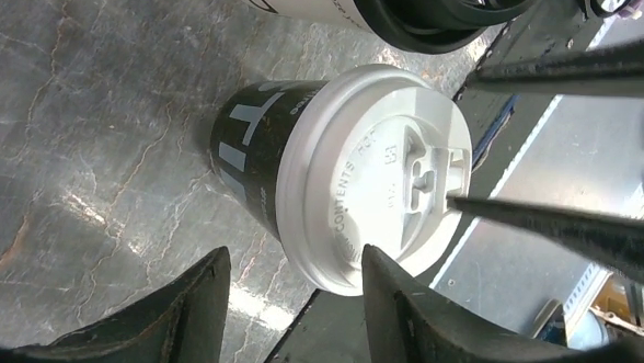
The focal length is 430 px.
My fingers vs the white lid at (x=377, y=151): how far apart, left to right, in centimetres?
2.9 centimetres to the right, more or less.
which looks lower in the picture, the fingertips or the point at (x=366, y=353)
In the picture, the point at (x=366, y=353) appears lower than the fingertips.
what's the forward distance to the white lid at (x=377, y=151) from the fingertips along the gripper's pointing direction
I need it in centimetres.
Approximately 2.8 centimetres.
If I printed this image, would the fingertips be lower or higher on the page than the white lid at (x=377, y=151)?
The fingertips are lower in the image.
